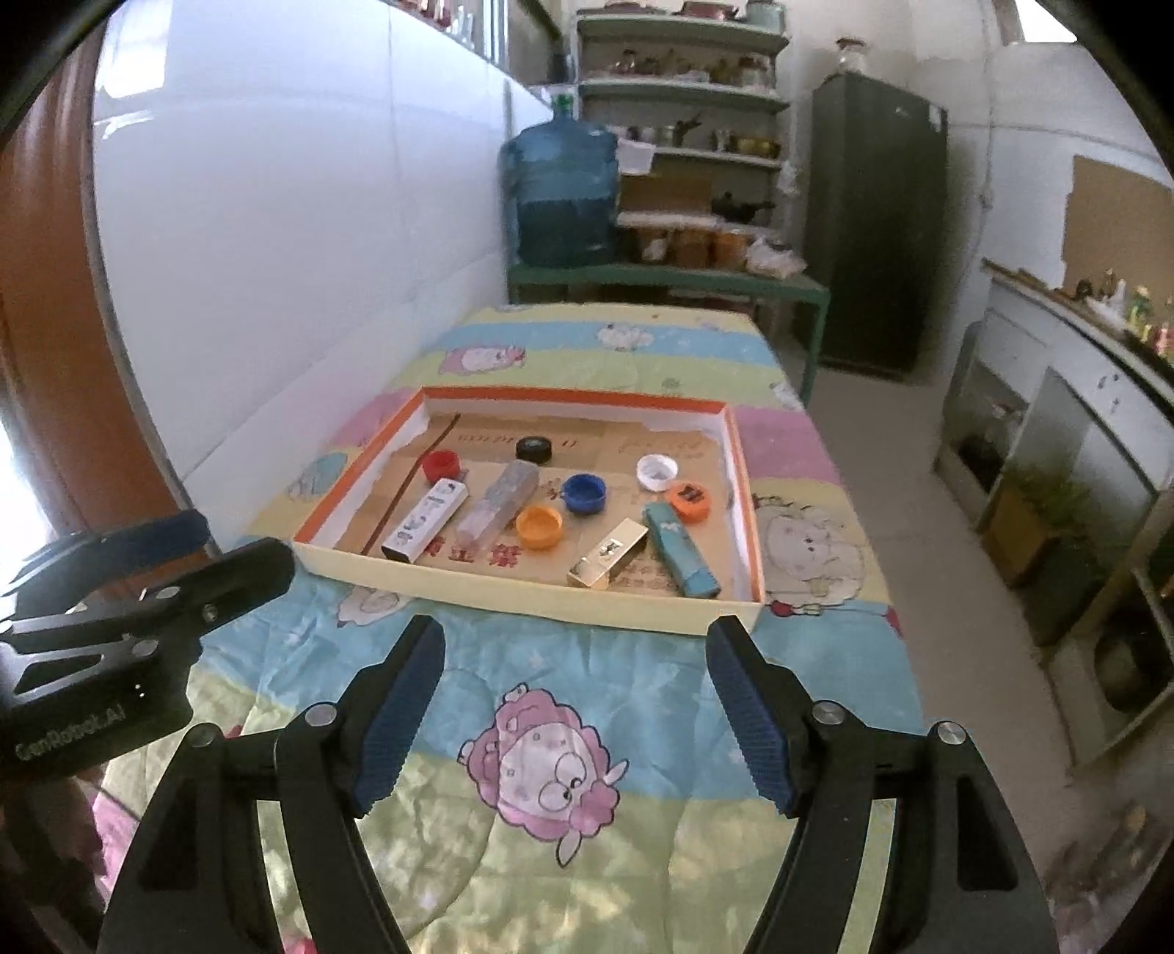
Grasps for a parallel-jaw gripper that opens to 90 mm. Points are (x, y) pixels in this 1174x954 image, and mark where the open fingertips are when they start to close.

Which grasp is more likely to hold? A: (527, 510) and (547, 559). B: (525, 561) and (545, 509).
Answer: B

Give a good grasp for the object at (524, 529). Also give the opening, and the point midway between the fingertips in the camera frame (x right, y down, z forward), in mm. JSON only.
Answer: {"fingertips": [[541, 568], [547, 503]], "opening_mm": 63, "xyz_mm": [-24, 21, 306]}

